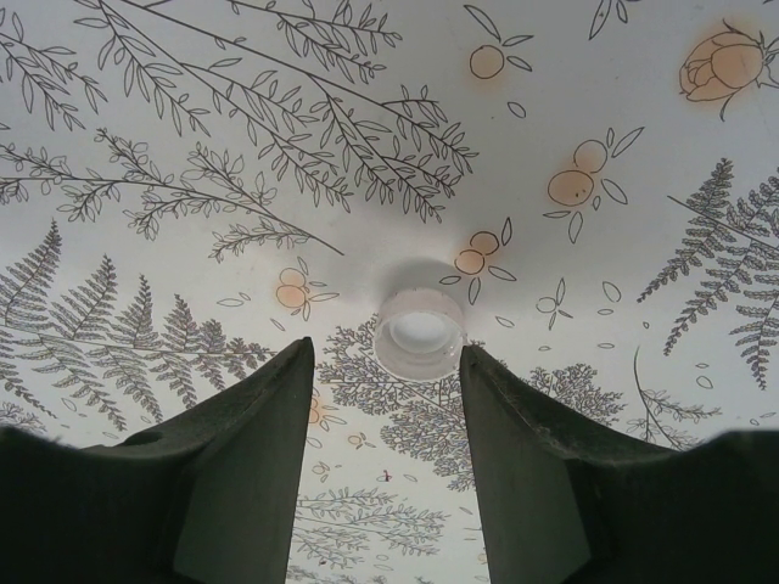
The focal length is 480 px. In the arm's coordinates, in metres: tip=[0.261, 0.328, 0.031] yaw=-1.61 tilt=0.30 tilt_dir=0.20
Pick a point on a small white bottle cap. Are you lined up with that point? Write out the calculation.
Small white bottle cap: at (420, 325)
Where the gripper would land: (390, 319)
Gap right in the picture ≈ 0.010 m
Gap up in the picture ≈ -0.005 m
Picture right, in the arm's axes = (cos(yaw), sin(yaw)) = (cos(-1.61), sin(-1.61)) = (-0.039, -0.999)
Picture up, in the arm's axes = (-sin(yaw), cos(yaw)) = (0.999, -0.039)
Move = gap right × picture right + gap up × picture up = 0.010 × (-0.039, -0.999) + (-0.005) × (0.999, -0.039) = (-0.005, -0.010) m
Goal = tip + move = (0.261, 0.328) + (-0.005, -0.010) = (0.256, 0.318) m
Distance to move = √((-0.005)² + (-0.010)²) = 0.011 m
Lined up (within 0.02 m)? 0.011 < 0.02, so yes
